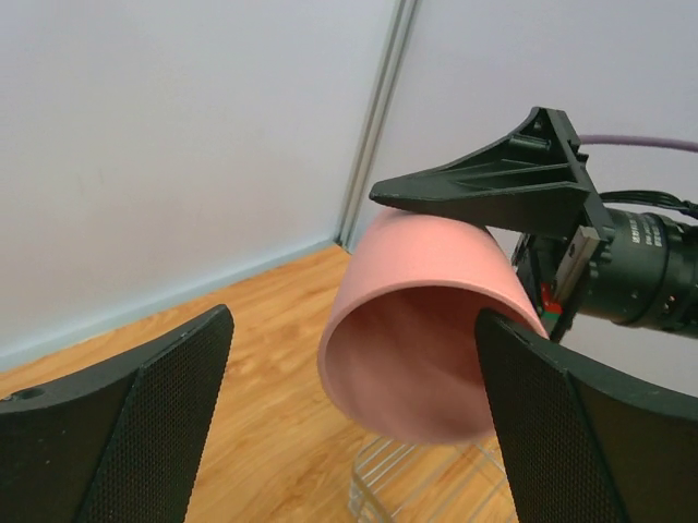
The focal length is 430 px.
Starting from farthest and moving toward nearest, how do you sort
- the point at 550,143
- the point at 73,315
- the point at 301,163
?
1. the point at 301,163
2. the point at 73,315
3. the point at 550,143

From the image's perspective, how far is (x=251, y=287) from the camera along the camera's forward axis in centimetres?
73.6

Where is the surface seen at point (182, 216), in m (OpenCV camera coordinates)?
(-0.253, -0.070, 0.617)

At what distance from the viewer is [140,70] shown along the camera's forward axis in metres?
0.466

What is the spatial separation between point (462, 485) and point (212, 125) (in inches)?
22.59

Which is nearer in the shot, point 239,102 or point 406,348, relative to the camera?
point 406,348

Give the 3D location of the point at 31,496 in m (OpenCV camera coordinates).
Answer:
(-0.048, 0.034, 0.062)

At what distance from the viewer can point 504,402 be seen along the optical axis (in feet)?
0.402

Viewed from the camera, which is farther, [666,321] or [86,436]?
[666,321]

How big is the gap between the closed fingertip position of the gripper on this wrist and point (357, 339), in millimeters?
20

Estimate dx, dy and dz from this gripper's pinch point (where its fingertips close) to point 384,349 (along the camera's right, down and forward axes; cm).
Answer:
(1.3, 1.4, 2.4)

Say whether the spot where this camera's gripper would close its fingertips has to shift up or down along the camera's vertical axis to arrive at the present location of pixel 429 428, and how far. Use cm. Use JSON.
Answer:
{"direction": "down", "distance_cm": 3.9}

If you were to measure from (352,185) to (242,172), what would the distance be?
0.277 metres

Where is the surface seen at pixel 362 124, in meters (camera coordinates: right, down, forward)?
(0.012, -0.264, 0.802)

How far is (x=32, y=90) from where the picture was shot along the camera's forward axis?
0.406m

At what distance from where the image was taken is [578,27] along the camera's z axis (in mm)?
554

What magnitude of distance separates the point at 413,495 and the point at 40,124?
0.580 metres

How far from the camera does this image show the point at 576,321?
2.200 feet

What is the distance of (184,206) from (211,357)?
533 mm

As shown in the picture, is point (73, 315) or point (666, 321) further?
point (73, 315)

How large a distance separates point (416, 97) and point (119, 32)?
469 millimetres

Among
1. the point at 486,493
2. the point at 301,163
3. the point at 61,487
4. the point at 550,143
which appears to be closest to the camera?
the point at 61,487

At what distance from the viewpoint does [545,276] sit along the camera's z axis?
0.664ft

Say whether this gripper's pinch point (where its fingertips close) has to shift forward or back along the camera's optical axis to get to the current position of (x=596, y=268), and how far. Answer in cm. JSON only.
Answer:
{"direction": "forward", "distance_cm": 2.5}

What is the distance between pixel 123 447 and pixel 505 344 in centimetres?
9.8

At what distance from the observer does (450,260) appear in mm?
135

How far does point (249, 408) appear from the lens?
55.2 centimetres
